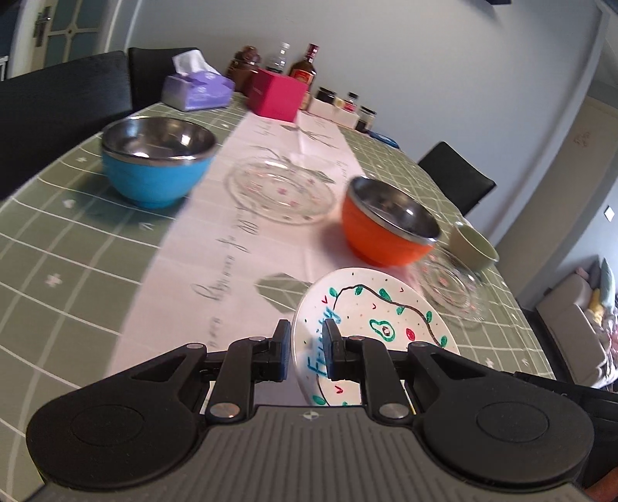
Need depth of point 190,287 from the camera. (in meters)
~0.217 meters
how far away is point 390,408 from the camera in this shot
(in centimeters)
~6.1 centimeters
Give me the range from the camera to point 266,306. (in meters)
~0.235 meters
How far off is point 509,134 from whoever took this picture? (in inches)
~42.7 inches
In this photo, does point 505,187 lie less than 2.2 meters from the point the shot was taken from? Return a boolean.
True
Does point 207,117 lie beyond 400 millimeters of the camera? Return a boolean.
True
